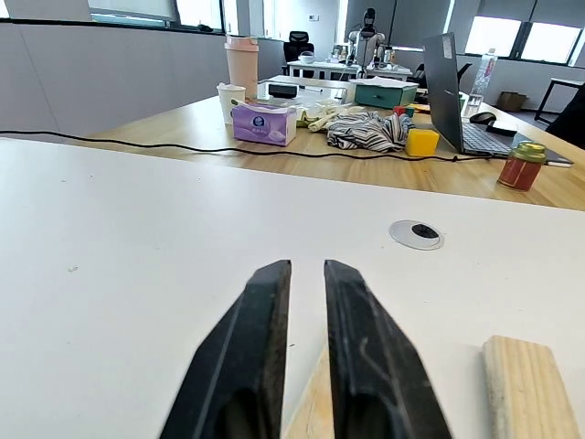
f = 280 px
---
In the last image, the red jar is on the right.
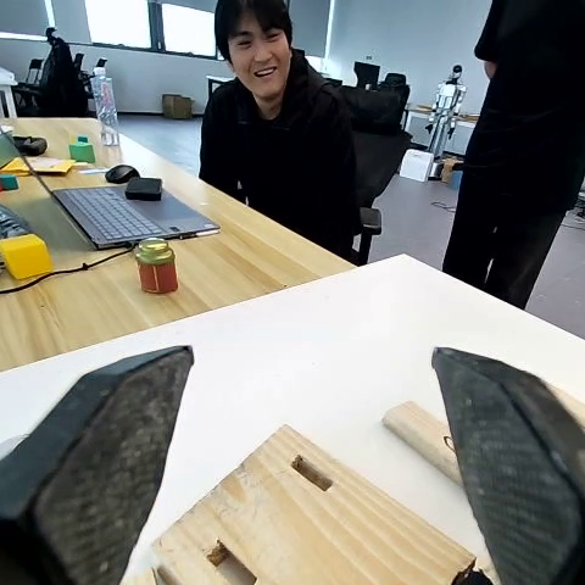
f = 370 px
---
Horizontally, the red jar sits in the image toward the left.
